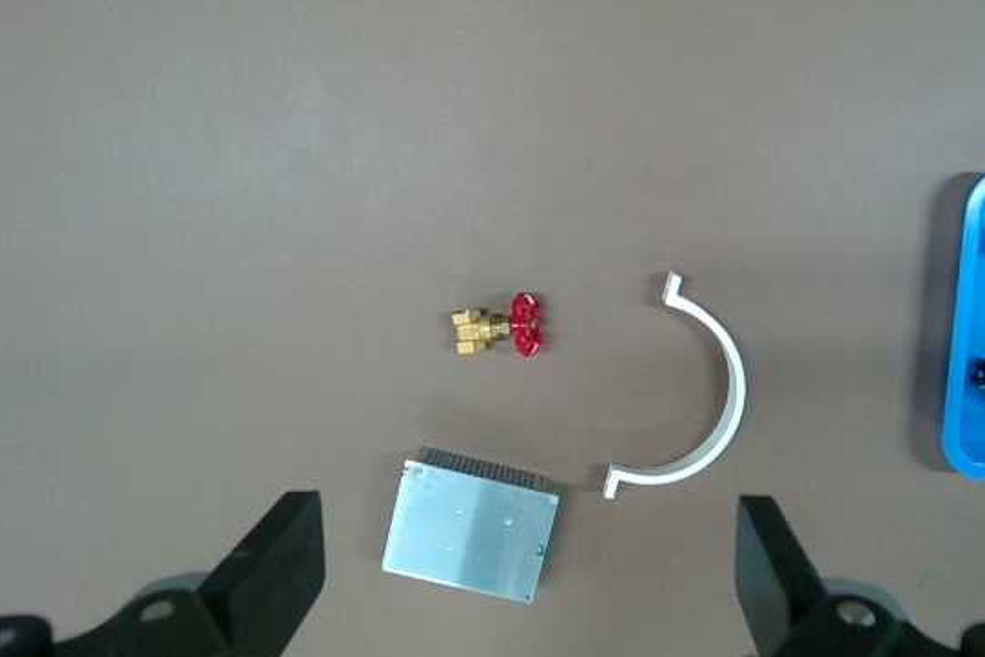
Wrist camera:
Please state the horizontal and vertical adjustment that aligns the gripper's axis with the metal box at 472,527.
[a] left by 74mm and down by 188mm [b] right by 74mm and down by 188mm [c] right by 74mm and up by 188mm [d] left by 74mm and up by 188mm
[a]
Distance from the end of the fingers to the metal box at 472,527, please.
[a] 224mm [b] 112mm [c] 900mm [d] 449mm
[d]
